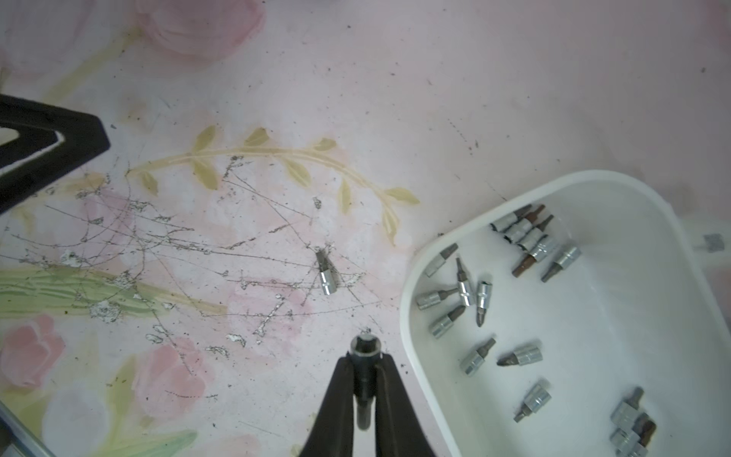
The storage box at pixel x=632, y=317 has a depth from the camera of 186 millimetres.
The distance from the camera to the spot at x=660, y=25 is 200 millimetres.
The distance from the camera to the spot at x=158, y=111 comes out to 216 millimetres.
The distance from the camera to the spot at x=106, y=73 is 217 millimetres.
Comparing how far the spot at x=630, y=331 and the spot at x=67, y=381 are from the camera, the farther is the spot at x=67, y=381.
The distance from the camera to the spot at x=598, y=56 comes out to 202 millimetres.
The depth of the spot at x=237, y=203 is 216 millimetres.
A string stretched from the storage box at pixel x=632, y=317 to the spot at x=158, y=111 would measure 400 millimetres.
